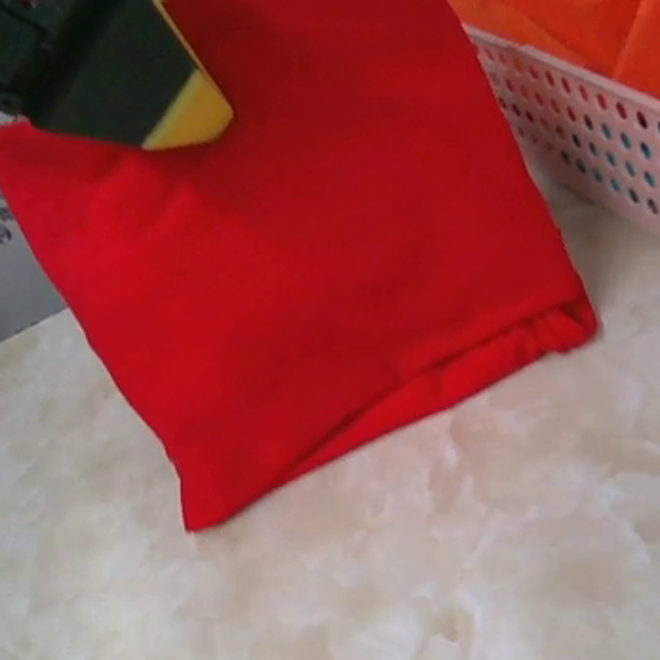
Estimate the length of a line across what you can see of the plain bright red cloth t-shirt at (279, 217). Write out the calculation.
True size ≈ 19.0 cm
Edges: (77, 317), (497, 111)
Apparent size = sqrt((497 - 77)^2 + (317 - 111)^2) = 468 px
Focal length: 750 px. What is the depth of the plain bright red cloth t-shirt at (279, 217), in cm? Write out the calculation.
Distance = focal length * true size / apparent size = 750 * 19.0 / 468 = 30.4 cm
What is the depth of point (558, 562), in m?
0.28
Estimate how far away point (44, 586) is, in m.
0.35
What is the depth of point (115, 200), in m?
0.28
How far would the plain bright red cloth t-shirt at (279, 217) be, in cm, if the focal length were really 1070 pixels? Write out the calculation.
Distance = focal length * true size / apparent size = 1070 * 19.0 / 468 = 43.4 cm
